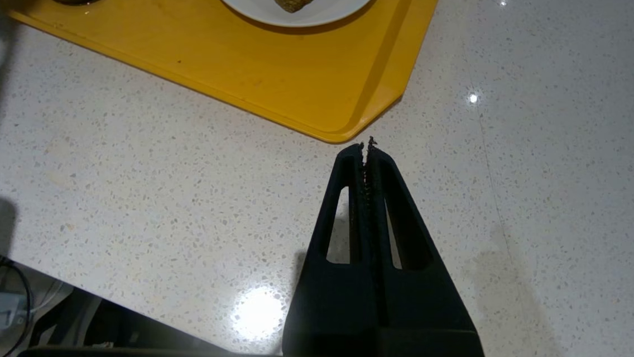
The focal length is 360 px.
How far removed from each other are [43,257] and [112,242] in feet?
0.184

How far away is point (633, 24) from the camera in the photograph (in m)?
0.378

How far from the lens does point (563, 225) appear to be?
326mm

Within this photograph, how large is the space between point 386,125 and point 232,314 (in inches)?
8.54

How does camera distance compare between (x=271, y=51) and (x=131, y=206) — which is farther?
(x=271, y=51)

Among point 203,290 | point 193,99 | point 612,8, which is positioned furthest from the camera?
point 612,8

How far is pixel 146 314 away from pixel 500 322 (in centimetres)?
29.7

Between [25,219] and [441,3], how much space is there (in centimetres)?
44.7

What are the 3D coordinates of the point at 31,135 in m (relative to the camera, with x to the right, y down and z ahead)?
(-0.261, -0.039, 0.332)

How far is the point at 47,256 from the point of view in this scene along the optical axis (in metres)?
0.306

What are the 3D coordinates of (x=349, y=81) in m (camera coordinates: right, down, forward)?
(0.031, -0.094, 0.346)

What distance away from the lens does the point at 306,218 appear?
0.319m

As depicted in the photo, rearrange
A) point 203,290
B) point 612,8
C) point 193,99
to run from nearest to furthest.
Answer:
point 203,290, point 193,99, point 612,8

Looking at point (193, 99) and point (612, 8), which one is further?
point (612, 8)

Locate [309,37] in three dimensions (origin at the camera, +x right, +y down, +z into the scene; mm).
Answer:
(-8, -141, 357)

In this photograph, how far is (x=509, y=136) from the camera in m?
0.343

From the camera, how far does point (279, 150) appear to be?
33.3 cm

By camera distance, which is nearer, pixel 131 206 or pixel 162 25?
pixel 131 206

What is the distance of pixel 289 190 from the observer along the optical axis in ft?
1.065

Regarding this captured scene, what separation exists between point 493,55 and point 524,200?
0.153m

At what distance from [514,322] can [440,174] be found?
14.3 centimetres

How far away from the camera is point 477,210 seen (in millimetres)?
325

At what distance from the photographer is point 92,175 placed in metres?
0.324
